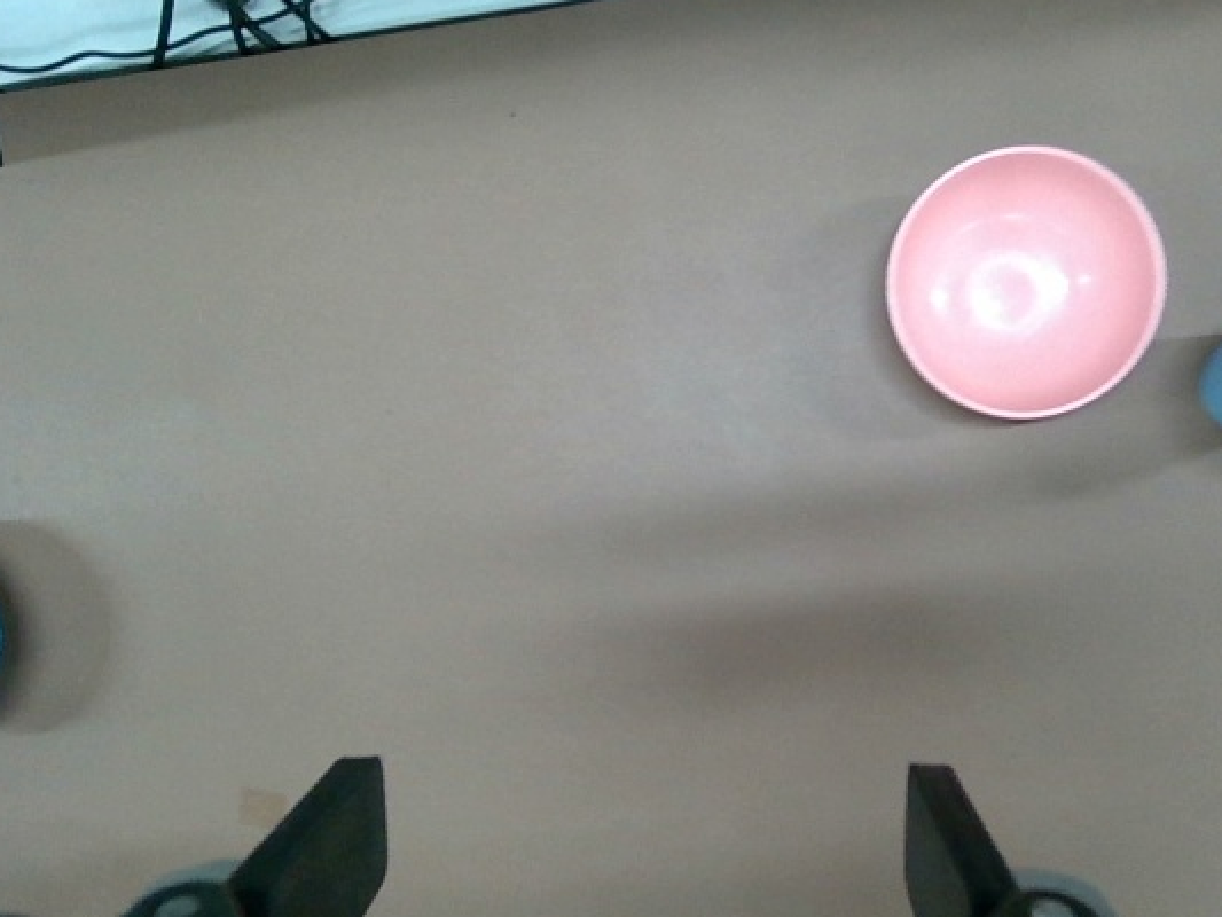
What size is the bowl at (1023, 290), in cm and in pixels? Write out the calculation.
True span ≈ 13.6 cm
Edges: (888, 283), (1165, 283)
Span in the image = 1165 - 888 = 277 px
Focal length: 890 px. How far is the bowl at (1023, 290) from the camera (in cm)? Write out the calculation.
Distance = focal length * true span / span in the image = 890 * 13.6 / 277 = 43.7 cm
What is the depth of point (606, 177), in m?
0.514
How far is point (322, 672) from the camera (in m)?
0.543
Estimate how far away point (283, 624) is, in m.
0.543
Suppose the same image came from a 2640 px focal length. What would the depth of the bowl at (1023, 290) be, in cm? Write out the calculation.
Distance = focal length * true span / span in the image = 2640 * 13.6 / 277 = 129.6 cm
